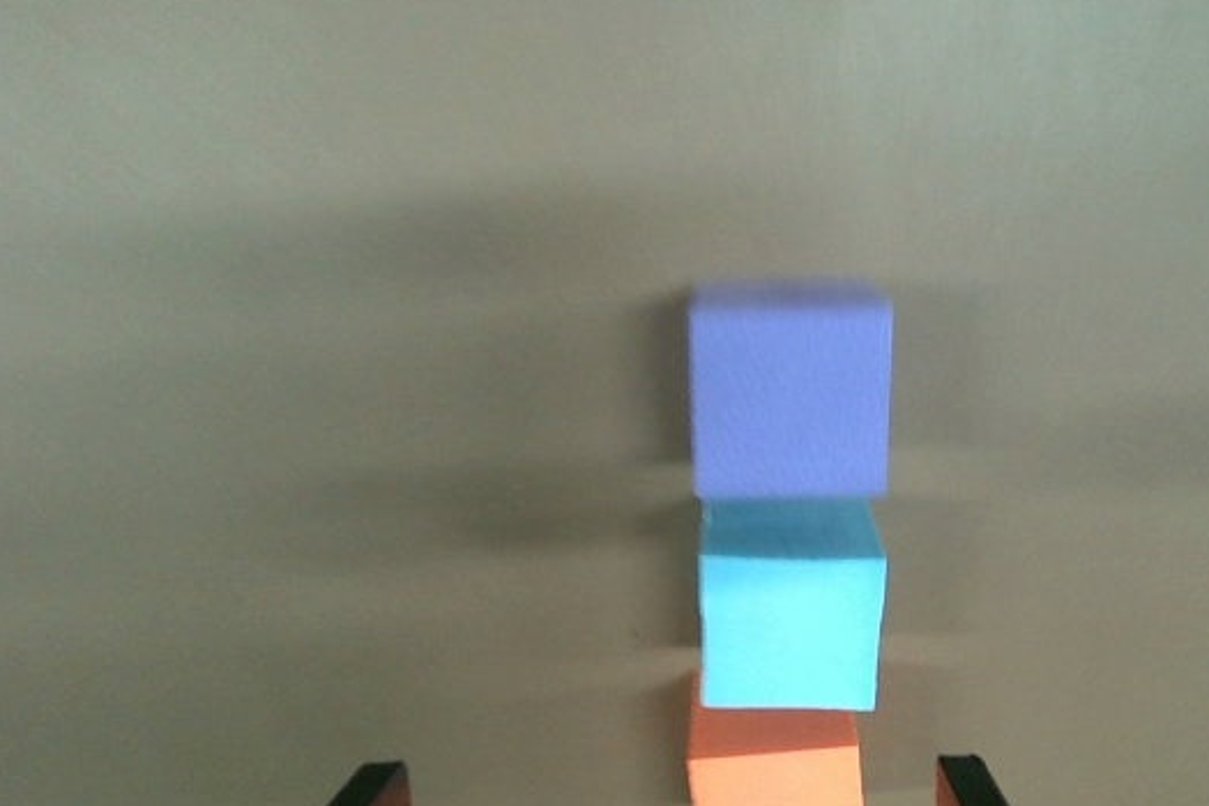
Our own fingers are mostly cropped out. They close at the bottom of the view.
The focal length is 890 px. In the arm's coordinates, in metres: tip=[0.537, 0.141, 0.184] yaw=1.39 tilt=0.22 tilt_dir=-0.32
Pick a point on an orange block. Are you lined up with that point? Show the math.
Orange block: at (777, 772)
Going straight down, the gripper lands at: (714, 449)
Error right in the picture: about 0.023 m
Error up in the picture: about -0.105 m
Picture right, in the arm's axes = (cos(yaw), sin(yaw)) = (cos(1.39), sin(1.39)) = (0.180, 0.984)
Picture up, in the arm's axes = (-sin(yaw), cos(yaw)) = (-0.984, 0.180)
Move = error right * picture right + error up * picture up = 0.023 * (0.180, 0.984) + (-0.105) * (-0.984, 0.180) = (0.107, 0.004) m
New position = tip + move = (0.537, 0.141) + (0.107, 0.004) = (0.644, 0.145) m
Length of the move = sqrt(0.107^2 + 0.004^2) = 0.107 m
Lined up (within 0.02 m)? 0.107 >= 0.02, so no
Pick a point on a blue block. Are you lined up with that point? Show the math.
Blue block: at (791, 358)
Going straight down, the gripper lands at: (714, 449)
Error right in the picture: about 0.026 m
Error up in the picture: about 0.051 m
Picture right, in the arm's axes = (cos(yaw), sin(yaw)) = (cos(1.39), sin(1.39)) = (0.180, 0.984)
Picture up, in the arm's axes = (-sin(yaw), cos(yaw)) = (-0.984, 0.180)
Move = error right * picture right + error up * picture up = 0.026 * (0.180, 0.984) + 0.051 * (-0.984, 0.180) = (-0.046, 0.035) m
New position = tip + move = (0.537, 0.141) + (-0.046, 0.035) = (0.491, 0.176) m
Length of the move = sqrt((-0.046)^2 + 0.035^2) = 0.058 m
Lined up (within 0.02 m)? 0.058 >= 0.02, so no
